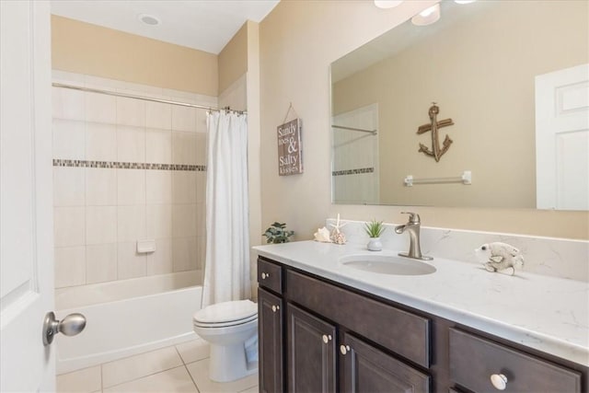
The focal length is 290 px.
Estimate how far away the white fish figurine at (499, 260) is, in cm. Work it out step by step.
Endpoints: (475, 253), (524, 260)
Real span ≈ 16.3 cm
Span in the image = √((524 − 475)² + (260 − 253)²) = 49 px
Depth = focal length × real span ÷ span in the image = 290 × 16.3 ÷ 49 = 96.5 cm
